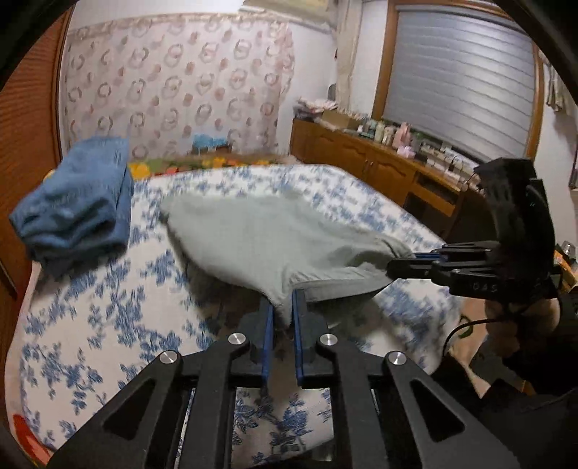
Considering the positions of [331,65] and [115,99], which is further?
[331,65]

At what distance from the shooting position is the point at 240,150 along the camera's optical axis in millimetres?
2008

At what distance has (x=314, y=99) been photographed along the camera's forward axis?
2.002 m

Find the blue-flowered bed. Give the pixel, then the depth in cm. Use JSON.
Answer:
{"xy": [108, 307], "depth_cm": 16.5}

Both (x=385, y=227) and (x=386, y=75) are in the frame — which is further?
(x=386, y=75)

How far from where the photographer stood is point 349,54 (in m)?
1.519

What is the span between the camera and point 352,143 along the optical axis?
1.553 meters

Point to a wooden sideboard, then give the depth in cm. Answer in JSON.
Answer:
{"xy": [361, 159], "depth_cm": 151.6}

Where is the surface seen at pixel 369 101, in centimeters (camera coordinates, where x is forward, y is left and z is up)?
(166.2, -80.1, 130.5)

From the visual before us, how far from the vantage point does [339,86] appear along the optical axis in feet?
5.715

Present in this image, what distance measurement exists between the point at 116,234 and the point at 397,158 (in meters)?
1.515

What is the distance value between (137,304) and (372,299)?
0.811 ft

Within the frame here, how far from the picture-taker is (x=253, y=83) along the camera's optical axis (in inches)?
66.20

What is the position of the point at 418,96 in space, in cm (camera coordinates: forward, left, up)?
(130.0, -111.9, 120.2)

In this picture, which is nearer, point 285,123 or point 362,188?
point 362,188

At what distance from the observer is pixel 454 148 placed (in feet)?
3.993

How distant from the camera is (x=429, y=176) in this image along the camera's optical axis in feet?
3.617

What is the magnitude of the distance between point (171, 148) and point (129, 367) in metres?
2.042

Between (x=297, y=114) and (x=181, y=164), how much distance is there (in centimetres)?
142.5
